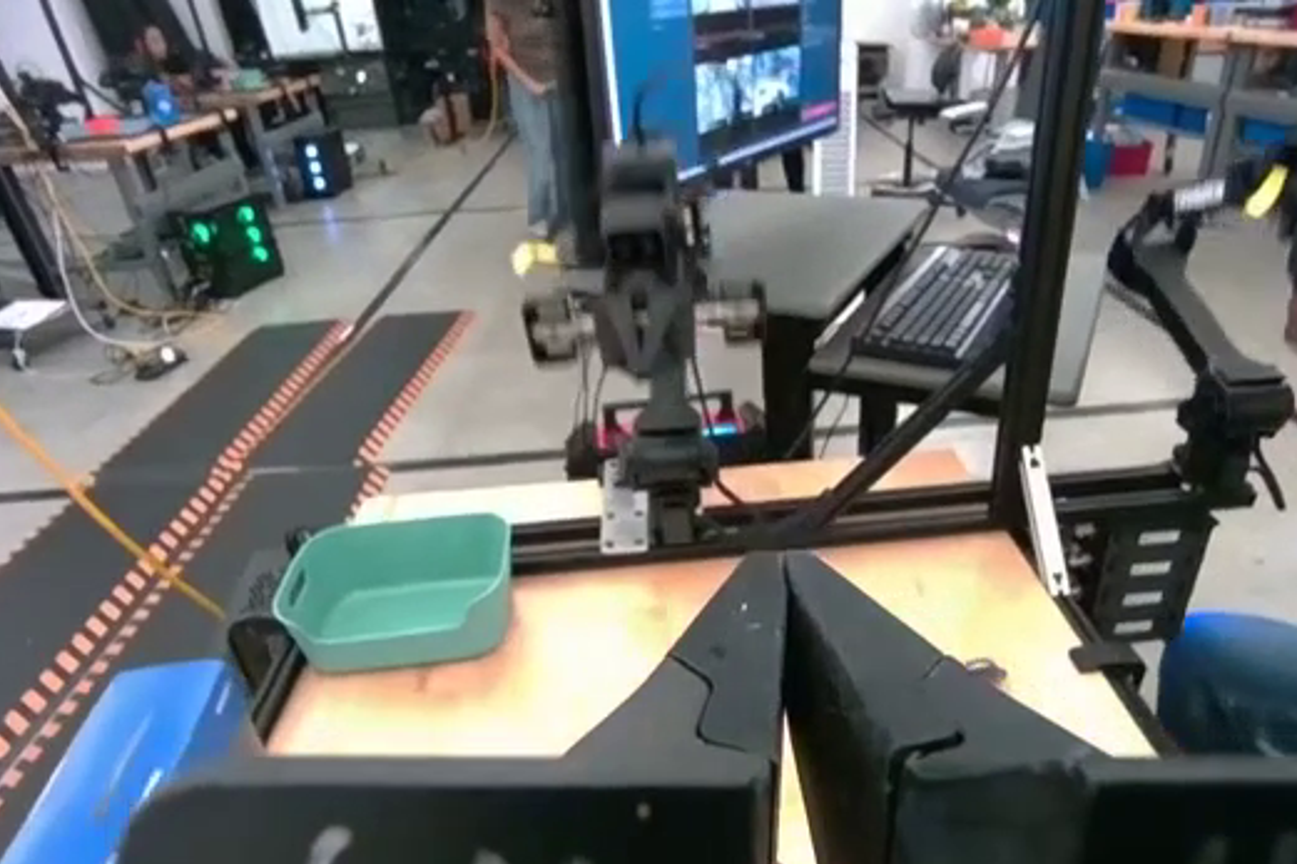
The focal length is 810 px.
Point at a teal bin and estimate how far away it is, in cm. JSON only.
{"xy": [394, 593], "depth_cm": 82.7}
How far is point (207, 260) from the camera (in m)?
4.212
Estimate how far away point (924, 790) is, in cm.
5.8
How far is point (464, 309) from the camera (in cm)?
393.9
